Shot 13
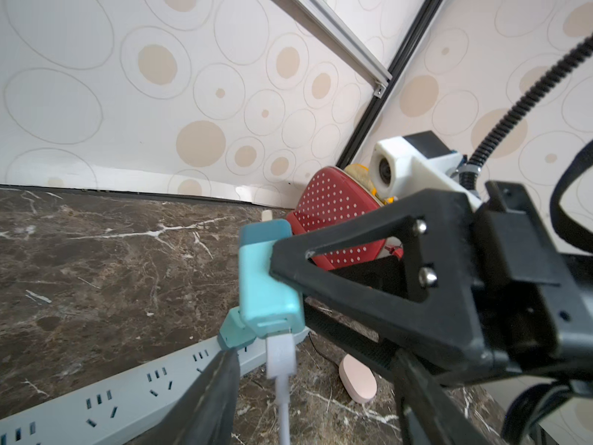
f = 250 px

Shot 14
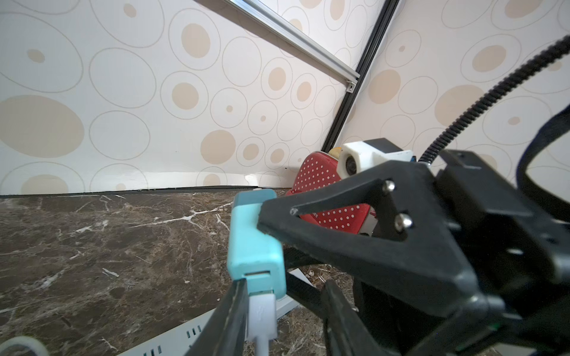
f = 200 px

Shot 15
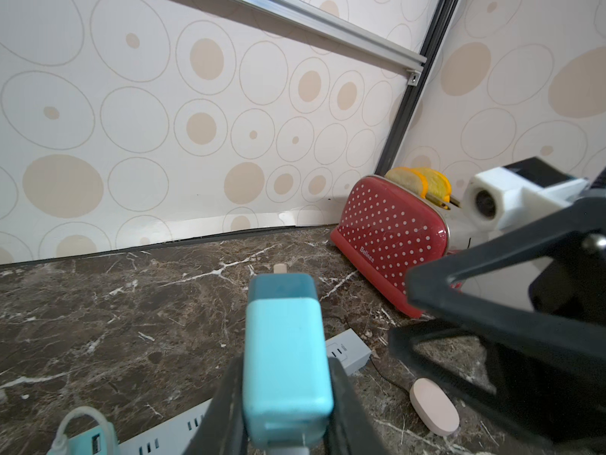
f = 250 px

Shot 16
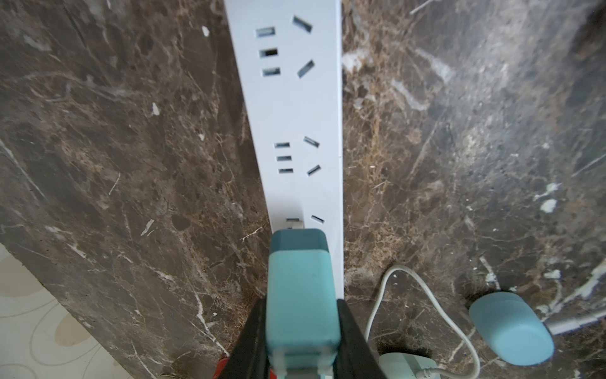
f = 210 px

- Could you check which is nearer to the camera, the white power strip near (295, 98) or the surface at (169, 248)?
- The white power strip near (295, 98)
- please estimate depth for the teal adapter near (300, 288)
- 7.8 centimetres
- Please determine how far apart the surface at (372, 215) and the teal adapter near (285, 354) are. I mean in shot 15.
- 50.3 centimetres
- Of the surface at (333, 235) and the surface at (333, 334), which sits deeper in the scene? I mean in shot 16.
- The surface at (333, 235)
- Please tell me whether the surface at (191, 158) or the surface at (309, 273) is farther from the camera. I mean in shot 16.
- The surface at (191, 158)
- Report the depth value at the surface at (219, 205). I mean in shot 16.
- 16.5 centimetres
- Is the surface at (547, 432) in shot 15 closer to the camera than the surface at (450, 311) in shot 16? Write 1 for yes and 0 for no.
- 1
